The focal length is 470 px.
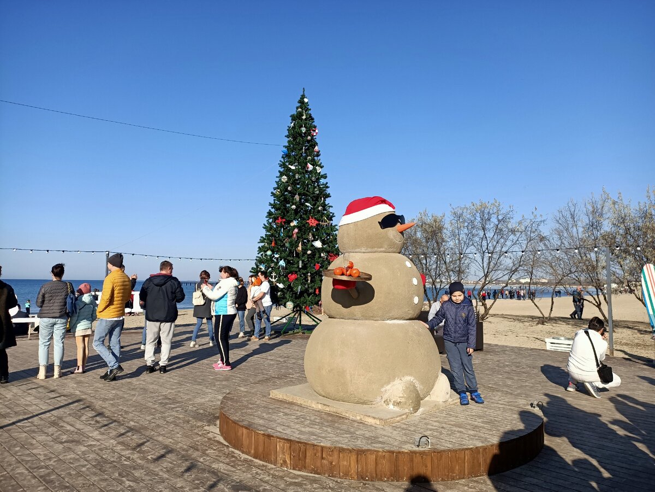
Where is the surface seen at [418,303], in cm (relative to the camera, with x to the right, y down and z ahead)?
(123, 78, 641)

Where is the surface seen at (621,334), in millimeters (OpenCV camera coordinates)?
(12037, 3626, 19328)

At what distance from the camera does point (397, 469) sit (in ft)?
14.9

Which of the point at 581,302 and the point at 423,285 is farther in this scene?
the point at 581,302

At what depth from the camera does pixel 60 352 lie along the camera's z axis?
29.7 ft

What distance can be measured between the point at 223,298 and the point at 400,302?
14.6 ft

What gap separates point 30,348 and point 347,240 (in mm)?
11237

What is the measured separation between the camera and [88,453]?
522cm

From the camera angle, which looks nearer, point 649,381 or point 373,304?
point 373,304

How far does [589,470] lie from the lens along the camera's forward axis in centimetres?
489

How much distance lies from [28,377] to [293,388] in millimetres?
5864

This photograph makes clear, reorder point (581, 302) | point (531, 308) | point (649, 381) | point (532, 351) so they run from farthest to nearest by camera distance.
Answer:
point (531, 308) → point (581, 302) → point (532, 351) → point (649, 381)

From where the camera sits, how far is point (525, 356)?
501 inches

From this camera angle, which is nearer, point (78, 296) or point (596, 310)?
point (78, 296)

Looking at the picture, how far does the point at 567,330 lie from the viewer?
2098 cm

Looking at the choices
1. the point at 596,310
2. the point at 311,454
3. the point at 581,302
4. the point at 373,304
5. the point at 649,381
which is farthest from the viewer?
the point at 596,310

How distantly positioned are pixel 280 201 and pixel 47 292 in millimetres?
8759

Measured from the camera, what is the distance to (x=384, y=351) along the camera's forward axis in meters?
5.80

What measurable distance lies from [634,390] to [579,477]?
517 cm

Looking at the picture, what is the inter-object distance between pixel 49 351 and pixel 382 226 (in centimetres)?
1067

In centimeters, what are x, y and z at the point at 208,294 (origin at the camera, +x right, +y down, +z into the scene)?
(-225, 93, 896)

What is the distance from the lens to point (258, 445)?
5078 mm

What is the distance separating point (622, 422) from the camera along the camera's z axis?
667 centimetres
